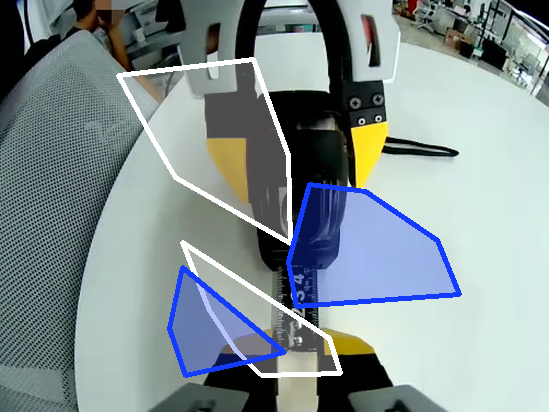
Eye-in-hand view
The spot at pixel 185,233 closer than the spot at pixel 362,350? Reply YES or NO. NO
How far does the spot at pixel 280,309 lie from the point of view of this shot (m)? 0.115m
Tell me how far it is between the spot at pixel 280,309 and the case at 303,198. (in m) 0.064m
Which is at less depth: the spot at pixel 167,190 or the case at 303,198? The case at 303,198
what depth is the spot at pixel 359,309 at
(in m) 0.120m
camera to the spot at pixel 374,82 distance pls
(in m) 0.090m
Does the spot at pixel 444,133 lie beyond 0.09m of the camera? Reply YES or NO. YES
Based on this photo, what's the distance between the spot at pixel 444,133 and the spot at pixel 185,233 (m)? 0.269m
